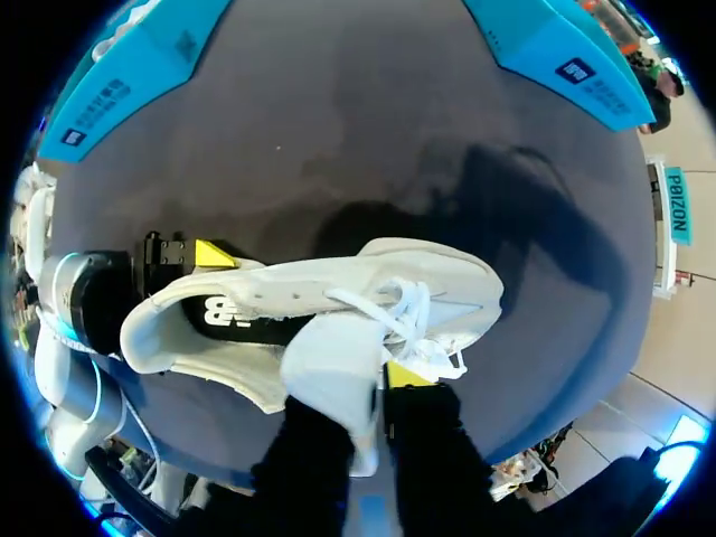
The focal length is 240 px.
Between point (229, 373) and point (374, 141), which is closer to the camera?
point (229, 373)

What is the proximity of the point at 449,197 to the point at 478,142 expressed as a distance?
77mm

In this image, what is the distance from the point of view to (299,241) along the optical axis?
19.8 centimetres

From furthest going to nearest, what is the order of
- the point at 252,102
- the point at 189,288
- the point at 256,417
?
the point at 256,417 > the point at 252,102 > the point at 189,288

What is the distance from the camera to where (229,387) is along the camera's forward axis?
0.688 feet

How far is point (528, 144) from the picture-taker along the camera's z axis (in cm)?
20.9

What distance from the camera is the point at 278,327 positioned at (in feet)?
0.552

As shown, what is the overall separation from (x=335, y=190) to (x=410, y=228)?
0.246 ft

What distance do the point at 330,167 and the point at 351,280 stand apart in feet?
0.393

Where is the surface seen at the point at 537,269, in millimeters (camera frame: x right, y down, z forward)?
(195, -7, 231)

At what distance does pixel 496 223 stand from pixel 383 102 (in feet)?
0.551

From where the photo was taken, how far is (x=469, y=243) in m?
0.216

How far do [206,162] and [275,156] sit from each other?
0.080 metres

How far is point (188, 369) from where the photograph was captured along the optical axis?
0.119 metres

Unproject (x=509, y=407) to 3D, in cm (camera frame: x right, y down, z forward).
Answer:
(19.6, 19.2, 25.9)

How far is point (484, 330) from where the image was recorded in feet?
0.573

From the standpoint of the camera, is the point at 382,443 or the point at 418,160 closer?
the point at 418,160

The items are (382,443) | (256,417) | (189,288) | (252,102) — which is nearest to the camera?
(189,288)

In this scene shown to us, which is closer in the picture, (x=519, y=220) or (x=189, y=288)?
(x=189, y=288)

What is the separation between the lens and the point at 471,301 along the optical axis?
0.157 m

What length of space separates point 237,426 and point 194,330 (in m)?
0.160

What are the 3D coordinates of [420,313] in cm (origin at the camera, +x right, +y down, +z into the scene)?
(2.6, 2.2, 13.0)

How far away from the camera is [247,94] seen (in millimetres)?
167
